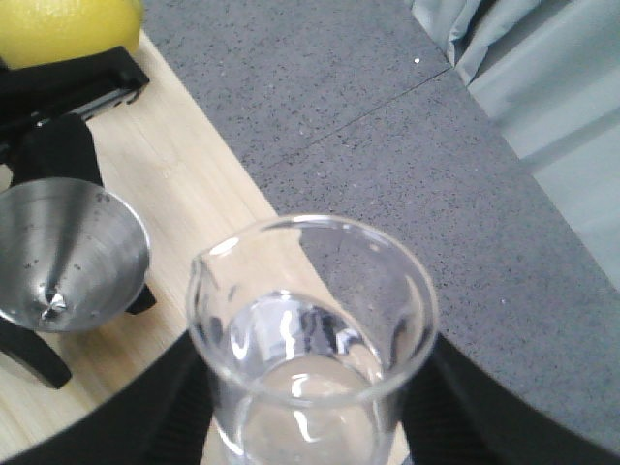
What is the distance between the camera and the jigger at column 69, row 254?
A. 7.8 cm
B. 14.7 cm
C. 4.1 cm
B. 14.7 cm
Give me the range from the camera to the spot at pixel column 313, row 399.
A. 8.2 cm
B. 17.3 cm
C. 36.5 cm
A. 8.2 cm
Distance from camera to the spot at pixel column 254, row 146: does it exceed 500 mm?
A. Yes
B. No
B. No
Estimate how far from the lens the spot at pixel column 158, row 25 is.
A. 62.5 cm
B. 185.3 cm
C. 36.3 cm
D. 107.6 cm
C. 36.3 cm
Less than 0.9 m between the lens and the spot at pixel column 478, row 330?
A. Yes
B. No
A. Yes
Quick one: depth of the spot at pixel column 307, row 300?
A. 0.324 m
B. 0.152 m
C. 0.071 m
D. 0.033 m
B. 0.152 m
